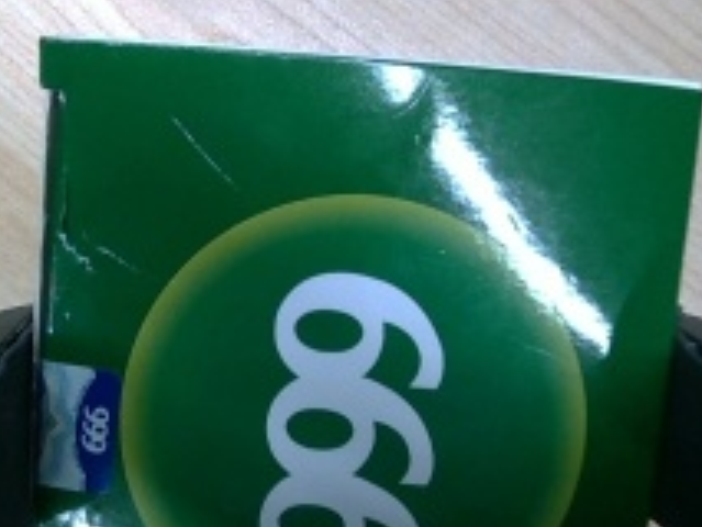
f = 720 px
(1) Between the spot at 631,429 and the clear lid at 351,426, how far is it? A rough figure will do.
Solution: Not found
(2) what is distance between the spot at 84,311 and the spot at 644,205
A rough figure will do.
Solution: 6 cm
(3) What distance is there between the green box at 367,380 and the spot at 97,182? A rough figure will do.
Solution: 4 cm
